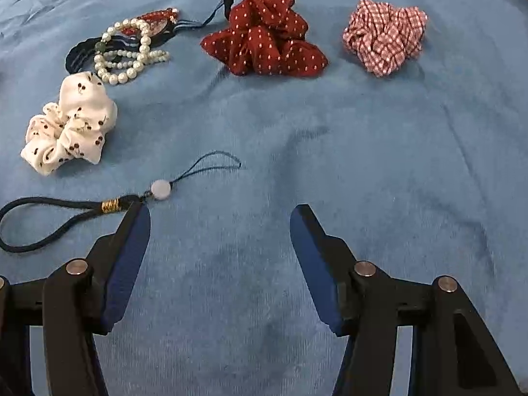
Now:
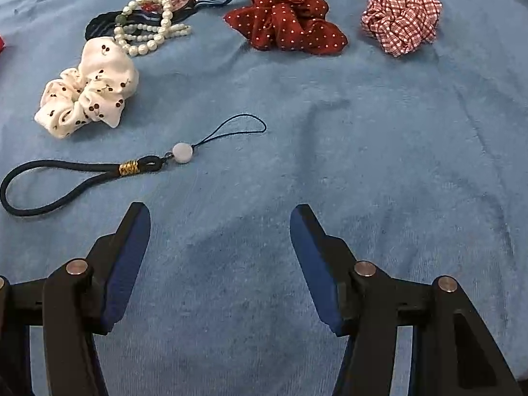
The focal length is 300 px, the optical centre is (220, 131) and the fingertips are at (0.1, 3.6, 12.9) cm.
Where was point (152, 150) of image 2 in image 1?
[132, 188]
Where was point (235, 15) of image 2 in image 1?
[211, 41]
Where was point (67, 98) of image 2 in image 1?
[49, 136]
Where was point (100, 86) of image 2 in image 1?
[79, 125]
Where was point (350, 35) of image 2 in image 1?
[331, 54]
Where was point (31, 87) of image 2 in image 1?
[19, 116]
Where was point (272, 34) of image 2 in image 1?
[249, 60]
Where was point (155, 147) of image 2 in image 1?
[135, 184]
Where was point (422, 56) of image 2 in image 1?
[406, 73]
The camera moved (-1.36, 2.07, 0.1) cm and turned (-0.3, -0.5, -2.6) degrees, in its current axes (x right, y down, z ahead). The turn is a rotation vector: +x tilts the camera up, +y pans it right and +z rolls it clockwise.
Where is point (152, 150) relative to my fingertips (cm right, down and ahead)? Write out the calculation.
In image 1: (132, 188)
Lens distortion: small
Corrected for the turn = (132, 188) rotated by (0.3, 0.5, 2.6) degrees = (132, 182)
Disparity in y = 182 − 150 = 32 px
Pixels from centre = 182 − 131 = 51 px
Depth = (focal length × move down − pixels from centre × move ahead) ÷ disparity = (300 × 2.07 − 51 × 0.1) ÷ 32 = (621 − 5.1) ÷ 32 = 615.9 ÷ 32 = 19.2 cm
Right of the camera ≈ -4.5 cm
Down from the camera ≈ 1.3 cm
Offset = (right, down, depth) − fingertips = (-4.5, 1.3, 19.2) − (0.1, 3.6, 12.9) = (-4.6, -2.3, 6.3) cm
Would closing now pinch that exact spot? no
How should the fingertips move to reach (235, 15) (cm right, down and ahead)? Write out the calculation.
In image 1: (211, 41)
Lens distortion: too large to triangulate
Depth by eye ≈ 22.5 cm
Right of the camera ≈ 1.2 cm
Down from the camera ≈ -9.2 cm
Offset = (right, down, depth) − fingertips = (1.2, -9.2, 22.5) − (0.1, 3.6, 12.9) = (1.1, -12.8, 9.6) cm
Would closing now pinch that exact spot? no
